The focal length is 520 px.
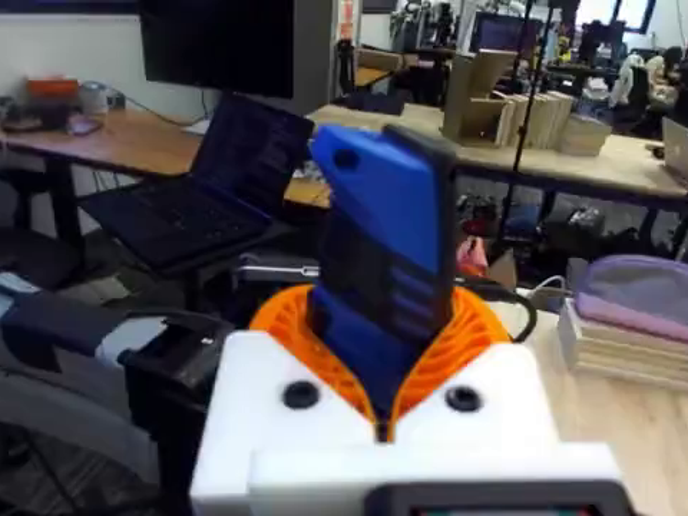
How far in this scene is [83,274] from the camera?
2.077 meters

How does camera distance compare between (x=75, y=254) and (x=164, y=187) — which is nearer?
(x=164, y=187)

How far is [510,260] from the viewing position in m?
1.136

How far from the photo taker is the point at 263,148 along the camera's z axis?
0.966 metres

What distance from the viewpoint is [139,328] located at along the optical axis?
0.392m

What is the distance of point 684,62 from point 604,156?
10.832 feet

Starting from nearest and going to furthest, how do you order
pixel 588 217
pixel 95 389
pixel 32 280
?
pixel 95 389
pixel 32 280
pixel 588 217

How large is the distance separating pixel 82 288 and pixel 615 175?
2.019 meters

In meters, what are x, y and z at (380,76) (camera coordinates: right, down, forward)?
(0.224, -1.112, 3.186)

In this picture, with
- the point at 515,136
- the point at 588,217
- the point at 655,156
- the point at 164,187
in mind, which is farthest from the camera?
the point at 588,217

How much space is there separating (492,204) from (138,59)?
1.775 m

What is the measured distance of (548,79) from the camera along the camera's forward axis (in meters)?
3.080

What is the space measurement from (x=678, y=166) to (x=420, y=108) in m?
1.061

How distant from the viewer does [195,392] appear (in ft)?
1.150

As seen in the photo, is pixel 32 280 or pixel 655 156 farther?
pixel 655 156

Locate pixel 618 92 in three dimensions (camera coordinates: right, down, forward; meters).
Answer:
(2.654, -1.605, 4.919)

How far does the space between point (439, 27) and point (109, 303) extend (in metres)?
3.233

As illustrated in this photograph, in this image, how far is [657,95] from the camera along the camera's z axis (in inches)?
185.68

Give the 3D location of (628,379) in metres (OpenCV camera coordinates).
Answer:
(0.389, 0.166, 0.700)

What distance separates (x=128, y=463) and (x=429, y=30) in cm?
413.4

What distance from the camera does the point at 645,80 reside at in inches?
186.29

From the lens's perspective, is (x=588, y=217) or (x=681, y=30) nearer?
(x=588, y=217)

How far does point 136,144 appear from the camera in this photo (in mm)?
1570
